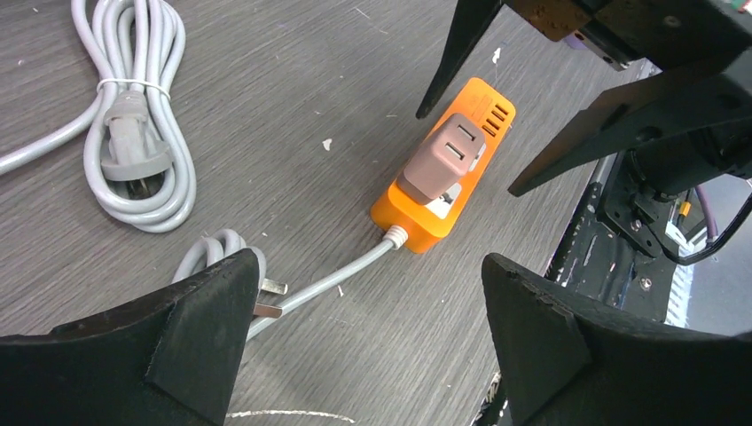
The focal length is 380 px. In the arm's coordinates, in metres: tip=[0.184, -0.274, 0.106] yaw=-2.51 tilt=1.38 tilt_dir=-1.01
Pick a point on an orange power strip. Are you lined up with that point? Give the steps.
Orange power strip: pixel (426, 221)
Spot straight below the gripper: (317, 316)
Error right in the image ≈ 0.058 m
Error up in the image ≈ 0.057 m
Image right, in the arm's axes = (cos(yaw), sin(yaw)) = (cos(-2.51), sin(-2.51)) = (-0.807, -0.590)
Image up, in the arm's axes = (-sin(yaw), cos(yaw)) = (0.590, -0.807)
Move = error right × image right + error up × image up = 0.058 × (-0.807, -0.590) + 0.057 × (0.590, -0.807) = (-0.013, -0.080) m
Goal = tip + move = (0.184, -0.274) + (-0.013, -0.080) = (0.171, -0.354) m
Distance to move = √((-0.013)² + (-0.080)²) = 0.081 m
Lined up (within 0.02 m)? 0.081 ≥ 0.02, so no
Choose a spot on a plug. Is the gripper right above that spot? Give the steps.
Plug: pixel (137, 159)
Spot straight below the gripper: (317, 316)
Error right in the image ≈ -0.104 m
Error up in the image ≈ 0.058 m
Image right, in the arm's axes = (cos(yaw), sin(yaw)) = (cos(-2.51), sin(-2.51)) = (-0.807, -0.590)
Image up, in the arm's axes = (-sin(yaw), cos(yaw)) = (0.590, -0.807)
Move = error right × image right + error up × image up = -0.104 × (-0.807, -0.590) + 0.058 × (0.590, -0.807) = (0.118, 0.015) m
Goal = tip + move = (0.184, -0.274) + (0.118, 0.015) = (0.302, -0.259) m
Distance to move = √(0.118² + 0.015²) = 0.119 m
Lined up (within 0.02 m)? 0.119 ≥ 0.02, so no
